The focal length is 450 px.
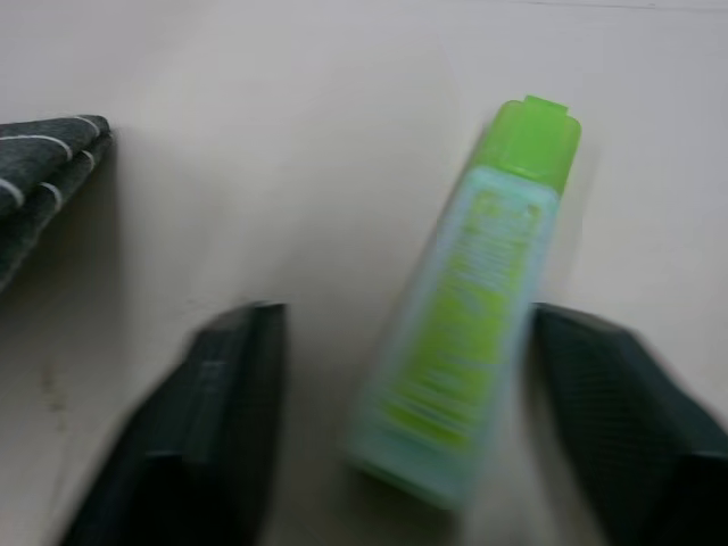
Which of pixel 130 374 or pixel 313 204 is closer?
pixel 130 374

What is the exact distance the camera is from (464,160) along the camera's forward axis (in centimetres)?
13.2

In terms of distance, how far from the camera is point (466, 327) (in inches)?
3.46

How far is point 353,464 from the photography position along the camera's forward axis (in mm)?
86

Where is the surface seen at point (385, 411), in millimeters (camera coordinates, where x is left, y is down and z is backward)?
(-5, 24, -78)

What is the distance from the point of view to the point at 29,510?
80mm

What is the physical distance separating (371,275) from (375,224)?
1.7cm

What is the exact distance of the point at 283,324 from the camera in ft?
0.322

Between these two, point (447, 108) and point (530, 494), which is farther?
point (447, 108)

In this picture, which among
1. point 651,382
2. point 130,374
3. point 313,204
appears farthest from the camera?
point 313,204

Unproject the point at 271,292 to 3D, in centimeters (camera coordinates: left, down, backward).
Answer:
(2.1, 0.5, -10.8)

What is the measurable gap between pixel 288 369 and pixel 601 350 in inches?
2.36

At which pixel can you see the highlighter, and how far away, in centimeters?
[471, 308], 9.2 centimeters

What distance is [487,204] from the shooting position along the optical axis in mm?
107

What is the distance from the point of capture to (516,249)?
0.100 metres

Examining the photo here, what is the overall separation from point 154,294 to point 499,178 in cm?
8.9

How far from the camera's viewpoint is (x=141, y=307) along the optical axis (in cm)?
10.4

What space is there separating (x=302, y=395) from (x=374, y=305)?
0.086ft
